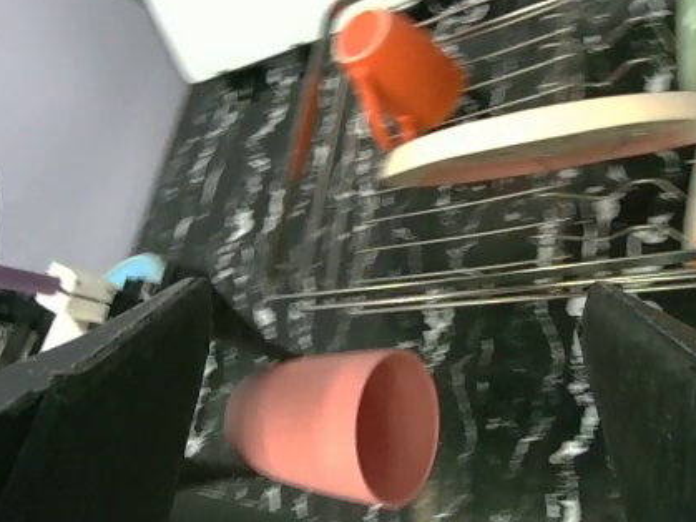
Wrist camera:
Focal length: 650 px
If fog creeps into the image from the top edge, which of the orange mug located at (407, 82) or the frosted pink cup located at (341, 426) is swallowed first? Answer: the orange mug
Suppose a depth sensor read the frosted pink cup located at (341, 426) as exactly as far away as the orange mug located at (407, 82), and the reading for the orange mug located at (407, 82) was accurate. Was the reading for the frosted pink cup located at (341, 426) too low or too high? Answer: too high
